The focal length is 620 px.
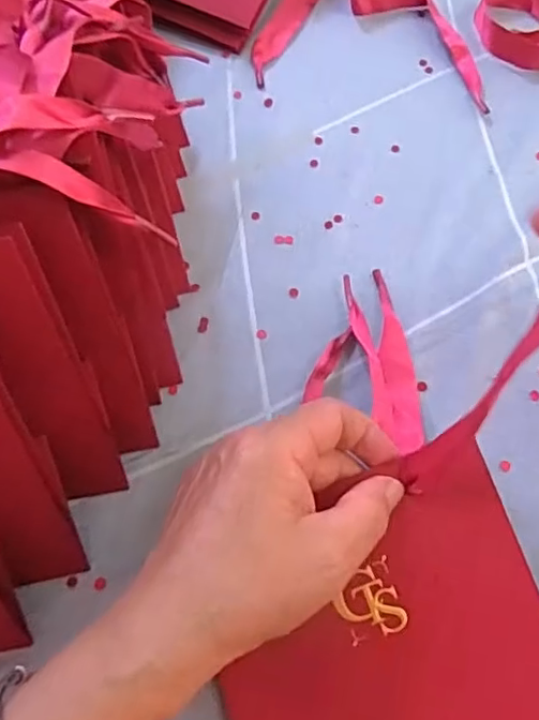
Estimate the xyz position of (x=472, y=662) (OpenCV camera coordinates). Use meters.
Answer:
(0.086, 0.126, 0.256)

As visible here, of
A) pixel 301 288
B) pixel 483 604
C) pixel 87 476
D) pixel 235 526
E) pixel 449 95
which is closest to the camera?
pixel 235 526

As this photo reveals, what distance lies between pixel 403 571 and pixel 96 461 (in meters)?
0.149

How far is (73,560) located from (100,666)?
0.290 ft

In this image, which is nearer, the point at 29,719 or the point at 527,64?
the point at 29,719

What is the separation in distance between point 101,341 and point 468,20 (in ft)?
1.086

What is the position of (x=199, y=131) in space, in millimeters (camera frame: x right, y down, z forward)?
(-42, -146, 391)

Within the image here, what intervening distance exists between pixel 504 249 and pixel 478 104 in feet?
0.351

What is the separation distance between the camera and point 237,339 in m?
0.336

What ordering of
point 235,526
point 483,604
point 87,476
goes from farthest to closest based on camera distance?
point 87,476, point 483,604, point 235,526

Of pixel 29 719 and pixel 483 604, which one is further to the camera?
pixel 483 604

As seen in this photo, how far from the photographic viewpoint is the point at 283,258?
0.351m

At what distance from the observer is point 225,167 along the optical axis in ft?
1.239

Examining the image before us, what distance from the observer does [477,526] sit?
0.262 meters

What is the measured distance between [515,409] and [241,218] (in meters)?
0.189

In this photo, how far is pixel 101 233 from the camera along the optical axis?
0.275 metres

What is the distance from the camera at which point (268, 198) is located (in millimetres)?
367

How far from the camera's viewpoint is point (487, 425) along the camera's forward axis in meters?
0.309

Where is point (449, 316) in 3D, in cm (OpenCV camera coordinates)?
(9.9, -2.4, 32.4)

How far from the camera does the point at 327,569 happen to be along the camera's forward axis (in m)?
0.222

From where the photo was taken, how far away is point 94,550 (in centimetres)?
31.2

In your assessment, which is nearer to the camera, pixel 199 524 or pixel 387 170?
pixel 199 524

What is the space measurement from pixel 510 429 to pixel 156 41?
0.276 metres
